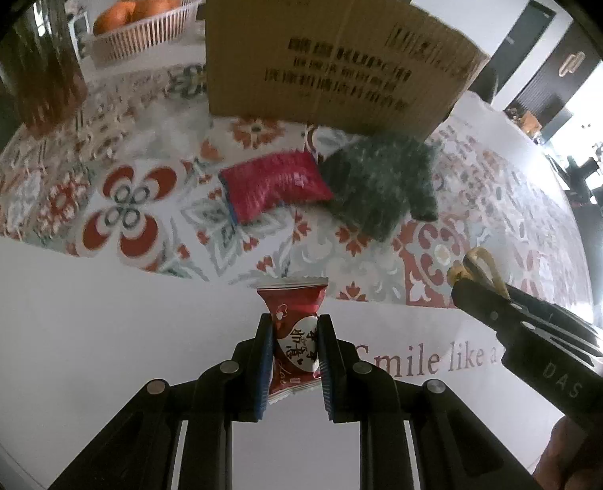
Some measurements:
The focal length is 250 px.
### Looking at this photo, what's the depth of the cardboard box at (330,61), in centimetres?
About 15.7 cm.

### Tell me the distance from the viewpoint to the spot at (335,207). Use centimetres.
About 18.3 cm.

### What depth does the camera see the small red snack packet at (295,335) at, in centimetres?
About 10.4 cm.

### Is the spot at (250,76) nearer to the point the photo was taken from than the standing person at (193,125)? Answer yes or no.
I can't find the standing person in this picture.

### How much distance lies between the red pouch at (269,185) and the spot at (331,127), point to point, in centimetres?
About 11.9 cm.

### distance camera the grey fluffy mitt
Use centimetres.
About 17.6 cm.

